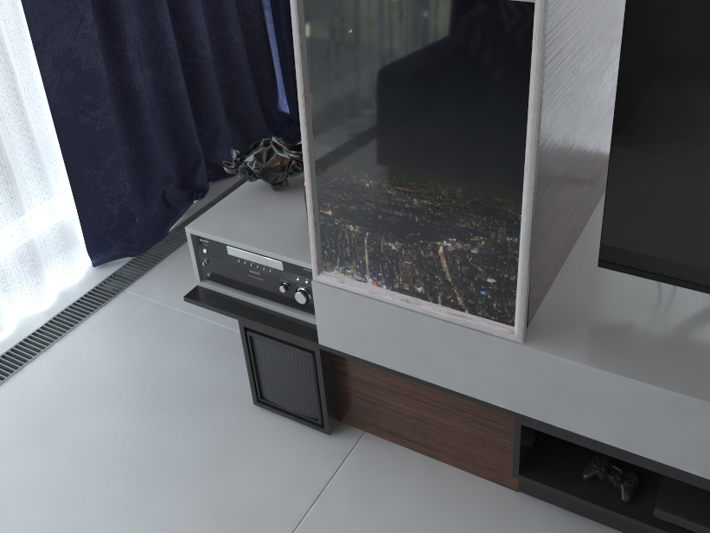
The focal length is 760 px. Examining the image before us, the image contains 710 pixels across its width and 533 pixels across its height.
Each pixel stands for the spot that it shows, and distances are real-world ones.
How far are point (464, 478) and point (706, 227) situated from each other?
2.83 feet

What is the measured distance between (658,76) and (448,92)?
14.5 inches

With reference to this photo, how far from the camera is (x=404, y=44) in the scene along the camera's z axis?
4.42 ft

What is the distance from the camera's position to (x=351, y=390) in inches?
78.6

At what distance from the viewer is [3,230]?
2422 millimetres

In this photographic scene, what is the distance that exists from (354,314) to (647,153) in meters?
0.72

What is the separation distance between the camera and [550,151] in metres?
1.42

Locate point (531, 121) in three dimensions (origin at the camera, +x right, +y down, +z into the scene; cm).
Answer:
(30, -25, 128)

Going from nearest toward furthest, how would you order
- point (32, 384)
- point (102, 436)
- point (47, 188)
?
point (102, 436)
point (32, 384)
point (47, 188)

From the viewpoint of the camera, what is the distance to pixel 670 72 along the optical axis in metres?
1.29

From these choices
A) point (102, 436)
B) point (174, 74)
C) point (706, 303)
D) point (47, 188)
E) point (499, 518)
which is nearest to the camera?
point (706, 303)

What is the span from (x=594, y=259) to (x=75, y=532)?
137cm

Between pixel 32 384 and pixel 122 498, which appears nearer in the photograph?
pixel 122 498

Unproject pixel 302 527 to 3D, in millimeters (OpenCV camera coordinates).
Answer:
(-121, 598, 1841)

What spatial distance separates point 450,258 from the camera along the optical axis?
1.54 metres

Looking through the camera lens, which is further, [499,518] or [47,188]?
[47,188]

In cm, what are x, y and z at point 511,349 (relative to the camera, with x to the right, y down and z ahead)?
(32, 16, 156)

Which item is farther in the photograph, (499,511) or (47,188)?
(47,188)

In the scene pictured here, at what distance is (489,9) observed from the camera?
1231 millimetres

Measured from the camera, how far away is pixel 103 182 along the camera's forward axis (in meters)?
2.69

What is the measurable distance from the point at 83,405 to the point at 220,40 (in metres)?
1.55

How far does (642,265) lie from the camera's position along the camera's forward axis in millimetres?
1531

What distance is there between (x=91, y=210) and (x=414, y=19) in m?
1.76
